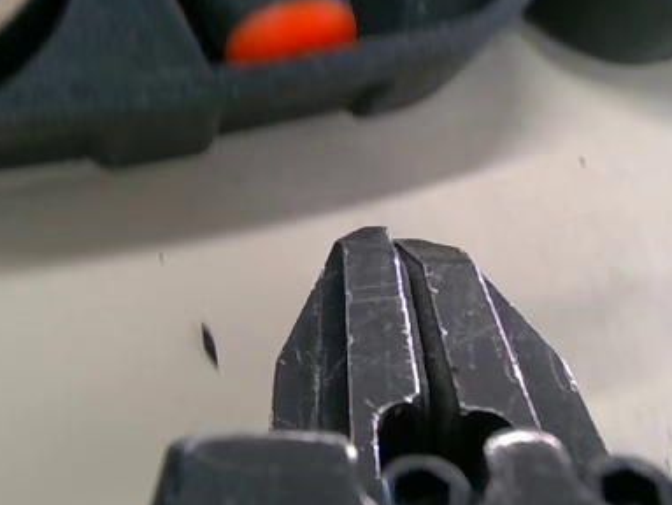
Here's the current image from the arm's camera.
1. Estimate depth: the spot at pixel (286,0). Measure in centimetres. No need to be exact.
It's roughly 11 cm from the lens.
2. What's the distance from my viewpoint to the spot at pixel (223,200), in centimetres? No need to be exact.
Maybe 11 cm.
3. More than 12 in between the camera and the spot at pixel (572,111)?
no
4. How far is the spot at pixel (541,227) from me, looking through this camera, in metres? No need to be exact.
0.13 m.
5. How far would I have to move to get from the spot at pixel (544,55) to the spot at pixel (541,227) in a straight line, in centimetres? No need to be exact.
I'd say 4 cm.
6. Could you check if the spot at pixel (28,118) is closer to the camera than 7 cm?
no
